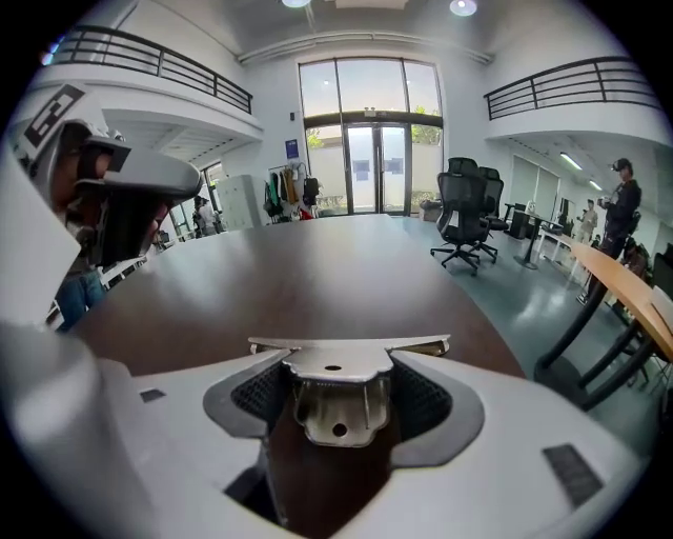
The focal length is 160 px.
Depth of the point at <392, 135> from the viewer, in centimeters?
approx. 302.2 cm

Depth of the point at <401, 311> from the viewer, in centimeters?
approx. 18.8 cm

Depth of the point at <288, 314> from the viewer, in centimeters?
approx. 20.0 cm

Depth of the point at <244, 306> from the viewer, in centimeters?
approx. 21.6 cm

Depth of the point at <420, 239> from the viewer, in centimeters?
approx. 248.1 cm

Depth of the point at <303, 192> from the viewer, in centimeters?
approx. 347.0 cm

